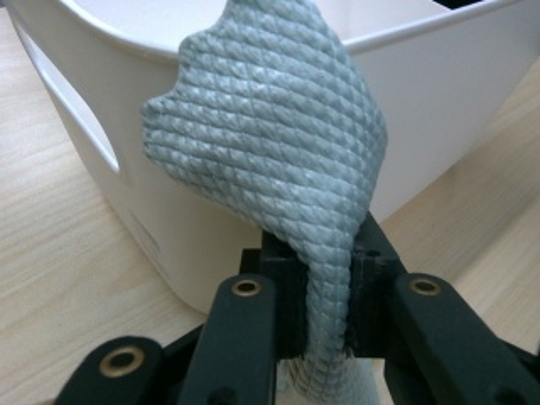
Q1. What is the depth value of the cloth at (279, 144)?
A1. 7.5 centimeters.

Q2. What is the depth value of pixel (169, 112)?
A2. 7.4 centimeters.

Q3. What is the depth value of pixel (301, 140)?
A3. 7.6 centimeters.

